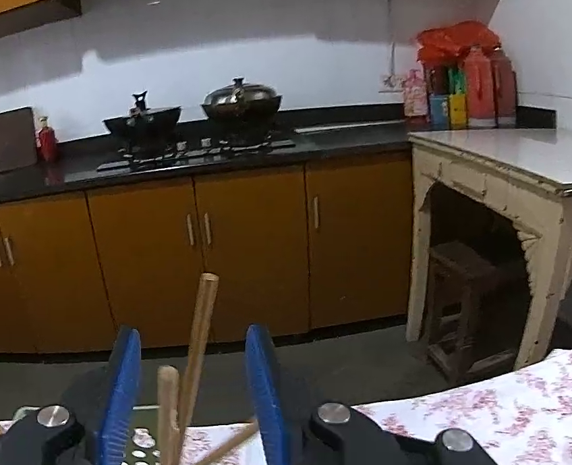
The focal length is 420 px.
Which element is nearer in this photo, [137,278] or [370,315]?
[137,278]

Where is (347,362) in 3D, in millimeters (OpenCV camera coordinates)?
(247, 488, 1535)

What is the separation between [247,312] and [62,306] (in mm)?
736

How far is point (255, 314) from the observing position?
1594 millimetres

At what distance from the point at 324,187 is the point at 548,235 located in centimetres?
84.5

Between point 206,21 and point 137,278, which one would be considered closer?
point 137,278

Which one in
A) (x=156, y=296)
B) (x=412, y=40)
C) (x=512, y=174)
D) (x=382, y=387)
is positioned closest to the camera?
(x=512, y=174)

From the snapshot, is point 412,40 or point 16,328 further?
point 412,40

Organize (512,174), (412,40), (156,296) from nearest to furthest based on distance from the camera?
(512,174) < (156,296) < (412,40)

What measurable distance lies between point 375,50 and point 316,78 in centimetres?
34.8

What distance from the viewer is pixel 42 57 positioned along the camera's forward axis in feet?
5.354

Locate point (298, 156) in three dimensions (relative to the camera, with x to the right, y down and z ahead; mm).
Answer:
(47, -256, 1413)

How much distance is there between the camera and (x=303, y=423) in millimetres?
87

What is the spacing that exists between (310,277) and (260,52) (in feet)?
3.445

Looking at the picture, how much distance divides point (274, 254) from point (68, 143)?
3.766 feet

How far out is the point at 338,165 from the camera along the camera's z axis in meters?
1.447

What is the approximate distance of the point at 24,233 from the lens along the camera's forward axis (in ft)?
4.335

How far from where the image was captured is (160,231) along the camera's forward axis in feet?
4.644

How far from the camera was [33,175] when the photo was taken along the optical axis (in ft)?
4.925

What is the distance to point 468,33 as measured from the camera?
1.743m

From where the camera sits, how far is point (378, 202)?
1.516 metres

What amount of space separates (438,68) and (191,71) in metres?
1.201

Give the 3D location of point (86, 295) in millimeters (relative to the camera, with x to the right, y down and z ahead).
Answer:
(-755, 247, 1446)
